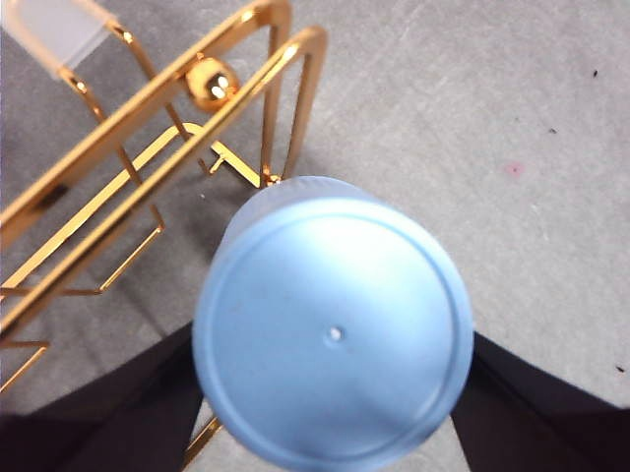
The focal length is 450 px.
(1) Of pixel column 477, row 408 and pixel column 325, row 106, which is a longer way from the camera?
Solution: pixel column 325, row 106
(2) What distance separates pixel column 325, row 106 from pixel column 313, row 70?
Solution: ~6.1 in
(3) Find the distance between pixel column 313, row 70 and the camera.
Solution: ~4.8 in
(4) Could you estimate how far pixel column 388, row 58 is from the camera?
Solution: ~11.1 in
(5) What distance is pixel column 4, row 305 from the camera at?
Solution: ~9.2 in
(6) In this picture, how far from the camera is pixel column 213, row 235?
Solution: ~10.0 in
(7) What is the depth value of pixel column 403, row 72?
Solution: ~11.1 in
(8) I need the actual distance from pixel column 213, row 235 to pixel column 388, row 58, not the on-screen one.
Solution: ~6.1 in
